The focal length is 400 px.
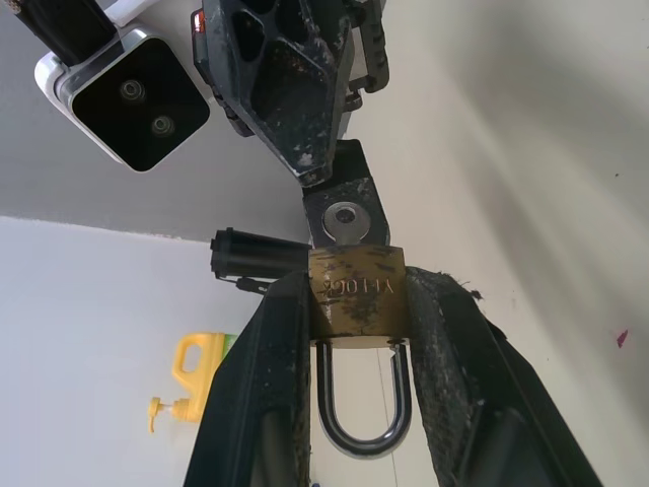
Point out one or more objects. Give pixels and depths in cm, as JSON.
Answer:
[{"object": "brass padlock", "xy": [356, 294], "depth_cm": 9.2}]

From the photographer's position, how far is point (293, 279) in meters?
0.093

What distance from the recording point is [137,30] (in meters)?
0.132

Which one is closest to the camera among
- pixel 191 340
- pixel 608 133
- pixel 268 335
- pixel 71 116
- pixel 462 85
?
pixel 268 335

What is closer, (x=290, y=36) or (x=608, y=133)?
(x=290, y=36)

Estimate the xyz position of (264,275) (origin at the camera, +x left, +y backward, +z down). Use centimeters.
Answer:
(9.4, -62.0, 4.4)

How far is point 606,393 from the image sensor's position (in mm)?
165

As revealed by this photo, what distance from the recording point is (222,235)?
594 millimetres

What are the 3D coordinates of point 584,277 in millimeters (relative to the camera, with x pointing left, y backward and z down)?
(-119, -183, 14)

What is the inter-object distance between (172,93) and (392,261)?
105 millimetres

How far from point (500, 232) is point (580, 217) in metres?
0.062

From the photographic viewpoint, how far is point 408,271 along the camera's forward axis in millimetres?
97

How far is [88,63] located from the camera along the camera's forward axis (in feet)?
0.431

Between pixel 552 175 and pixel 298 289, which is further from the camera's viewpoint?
pixel 552 175

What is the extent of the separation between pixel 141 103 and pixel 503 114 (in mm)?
220

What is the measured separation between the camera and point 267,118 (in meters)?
0.086

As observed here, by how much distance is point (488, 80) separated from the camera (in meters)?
0.282

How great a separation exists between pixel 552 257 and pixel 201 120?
0.589 feet
